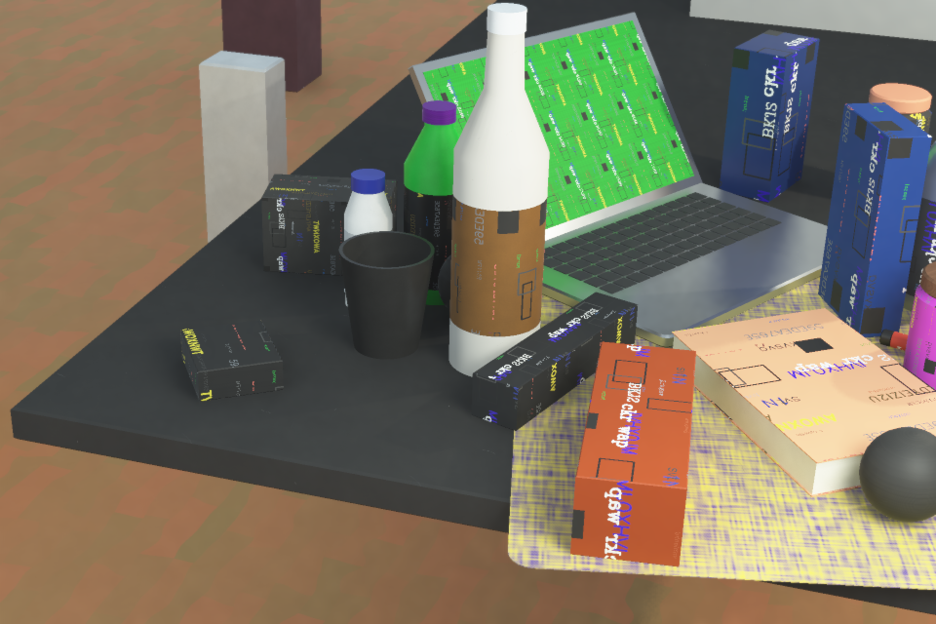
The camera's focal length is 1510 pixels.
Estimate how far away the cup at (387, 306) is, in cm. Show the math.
Real size ~ 11.2 cm
Edge pixels: (387, 231), (387, 359)
Size in pixels = 359 - 231 = 128 px
Depth = focal length * real size / size in pixels = 1510 * 11.2 / 128 = 132.1 cm
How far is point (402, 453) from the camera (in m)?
1.14
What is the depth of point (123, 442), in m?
1.17
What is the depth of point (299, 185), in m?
1.43
